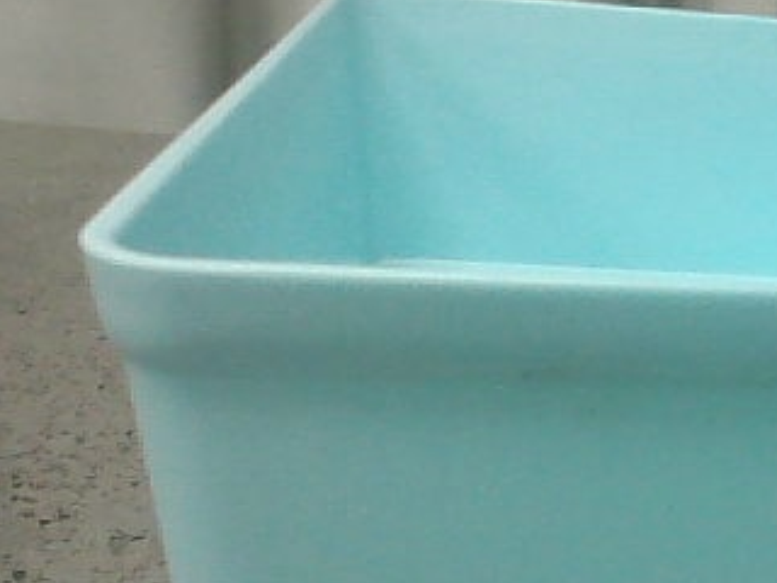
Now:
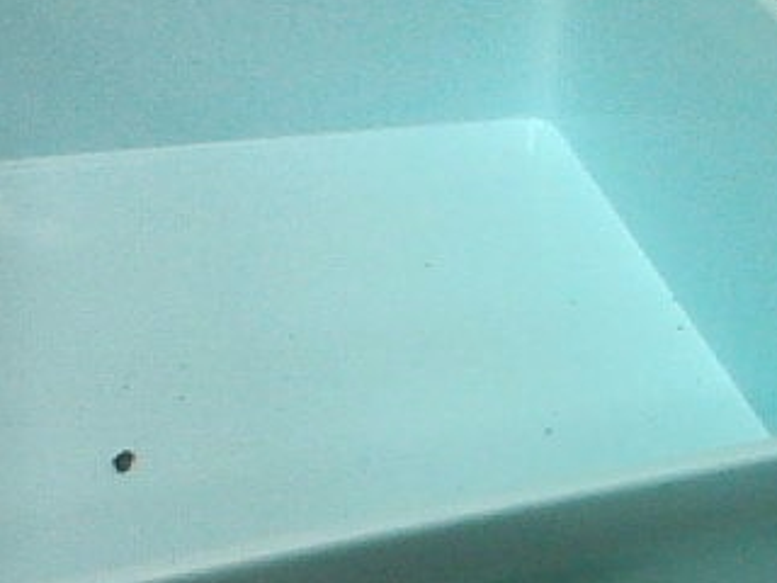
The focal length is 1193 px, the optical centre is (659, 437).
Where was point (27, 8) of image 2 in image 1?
[496, 138]
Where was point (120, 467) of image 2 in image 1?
hidden
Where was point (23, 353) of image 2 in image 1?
hidden
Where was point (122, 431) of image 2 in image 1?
hidden
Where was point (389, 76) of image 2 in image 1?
[768, 232]
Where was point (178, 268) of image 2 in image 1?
hidden
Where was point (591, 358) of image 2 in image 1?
out of view
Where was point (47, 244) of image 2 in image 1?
hidden
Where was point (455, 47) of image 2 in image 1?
out of view
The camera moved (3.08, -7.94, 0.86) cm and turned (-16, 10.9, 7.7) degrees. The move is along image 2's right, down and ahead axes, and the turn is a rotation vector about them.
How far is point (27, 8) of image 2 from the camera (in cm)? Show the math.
In image 1: (496, 138)
Lens distortion: too large to triangulate
Depth ≈ 36.3 cm
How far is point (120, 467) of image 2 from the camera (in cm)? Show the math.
In image 1: hidden, so can't triangulate
Depth ≈ 29.1 cm
